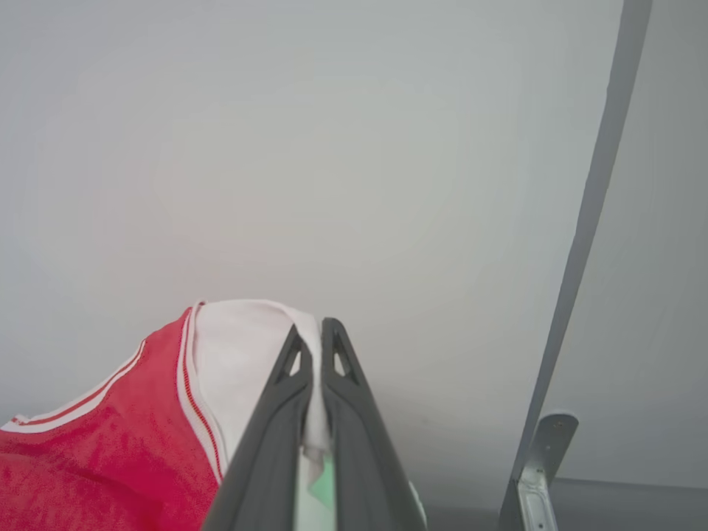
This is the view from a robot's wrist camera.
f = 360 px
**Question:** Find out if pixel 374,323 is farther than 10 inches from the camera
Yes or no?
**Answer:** yes

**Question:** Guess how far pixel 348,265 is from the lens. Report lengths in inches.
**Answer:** roughly 13.3 inches

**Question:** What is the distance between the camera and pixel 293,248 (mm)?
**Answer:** roughly 331 millimeters

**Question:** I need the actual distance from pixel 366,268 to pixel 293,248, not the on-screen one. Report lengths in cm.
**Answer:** roughly 6.9 centimeters

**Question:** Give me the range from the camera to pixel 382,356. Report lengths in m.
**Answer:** roughly 0.379 meters

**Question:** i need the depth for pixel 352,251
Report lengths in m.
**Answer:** roughly 0.333 meters

